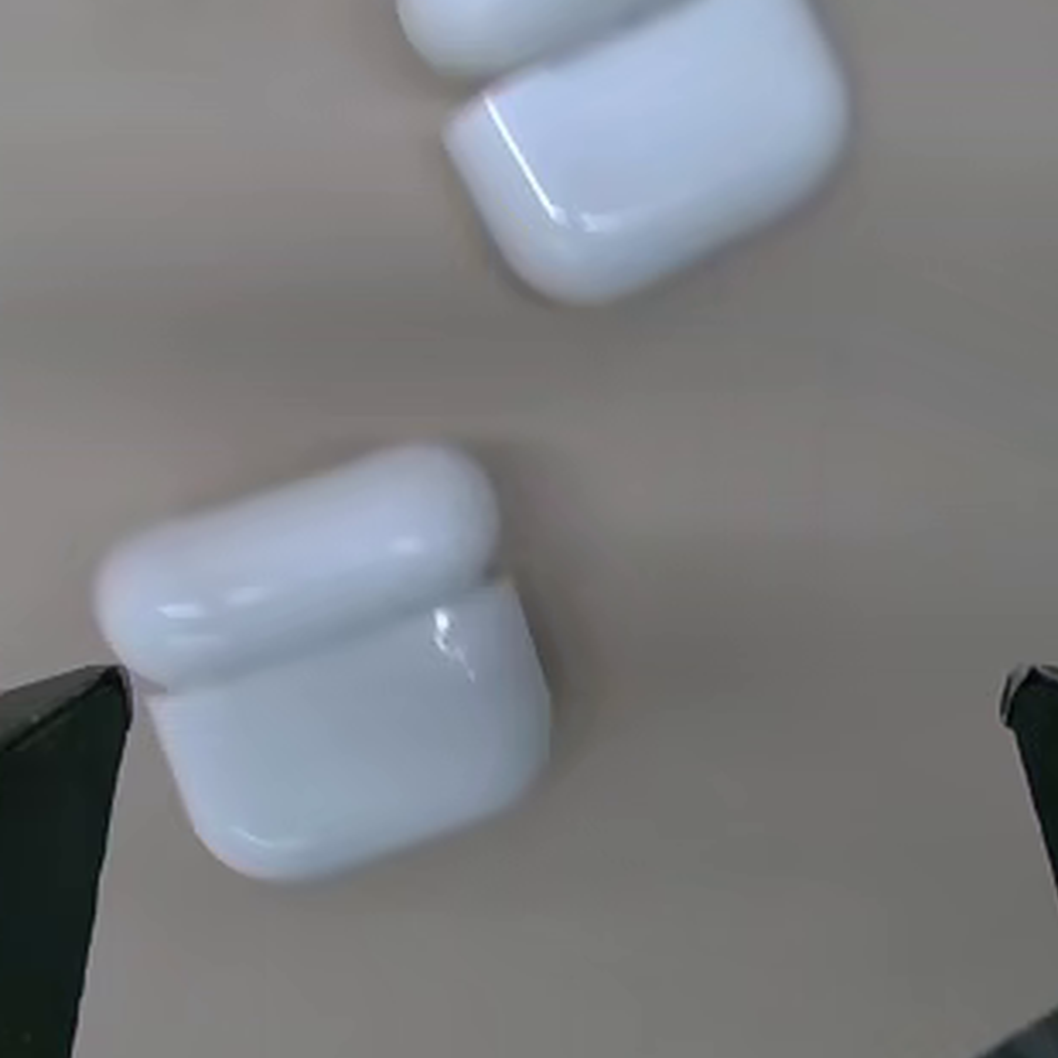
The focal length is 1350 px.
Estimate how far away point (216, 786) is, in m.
0.164
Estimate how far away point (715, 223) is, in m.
0.163
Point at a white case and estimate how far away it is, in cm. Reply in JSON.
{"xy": [332, 660], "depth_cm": 16.7}
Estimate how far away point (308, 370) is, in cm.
16.6
